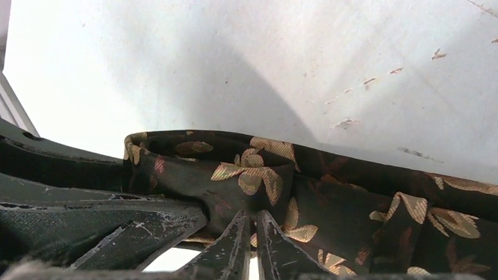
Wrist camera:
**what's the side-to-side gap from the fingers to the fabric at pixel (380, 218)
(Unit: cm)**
right: 5.2

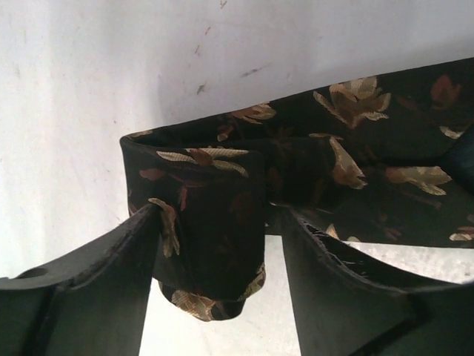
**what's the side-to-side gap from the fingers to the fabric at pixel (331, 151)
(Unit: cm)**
right: 5.0

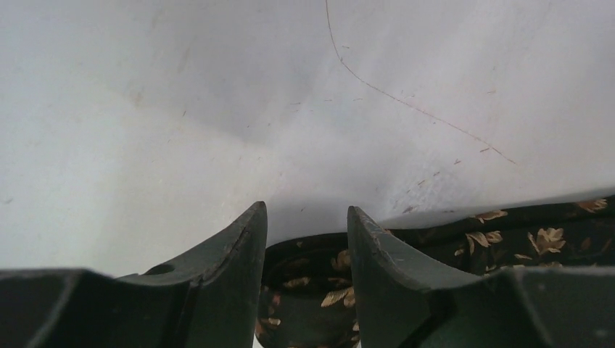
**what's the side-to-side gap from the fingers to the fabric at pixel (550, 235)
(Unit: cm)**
right: 17.9

